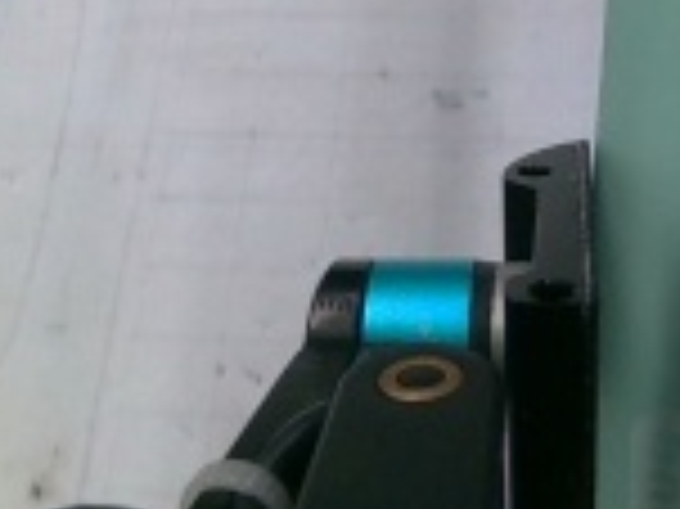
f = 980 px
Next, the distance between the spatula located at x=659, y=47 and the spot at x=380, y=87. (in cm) Around 19.5 cm, point to point.
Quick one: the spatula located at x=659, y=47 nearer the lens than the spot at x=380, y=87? Yes
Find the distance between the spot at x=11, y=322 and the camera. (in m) 0.292 m or so.
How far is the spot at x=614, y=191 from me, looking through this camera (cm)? Depth: 9.3 cm.
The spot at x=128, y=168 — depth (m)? Close to 0.297 m.
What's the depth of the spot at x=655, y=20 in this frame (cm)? I'd estimate 9.5 cm.
